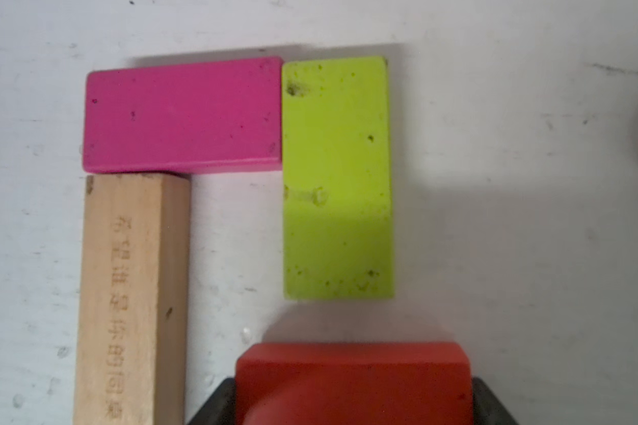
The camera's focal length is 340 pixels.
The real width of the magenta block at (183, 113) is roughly 2.9 cm.
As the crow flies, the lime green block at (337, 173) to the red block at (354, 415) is 5.6 cm.
